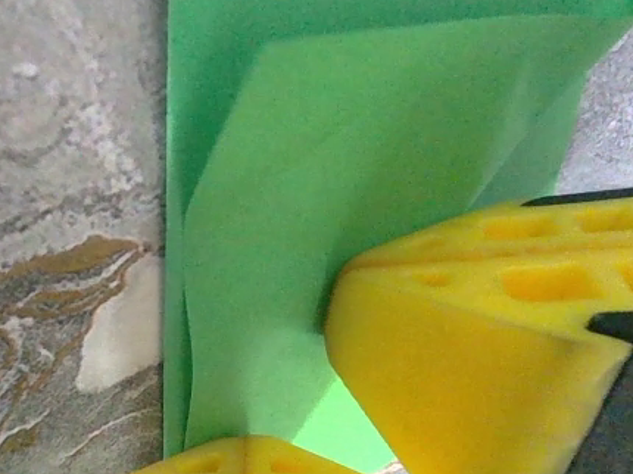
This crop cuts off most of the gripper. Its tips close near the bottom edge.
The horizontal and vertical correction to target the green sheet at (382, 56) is 0.02 m to the right and 0.06 m up.
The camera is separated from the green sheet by 0.08 m.
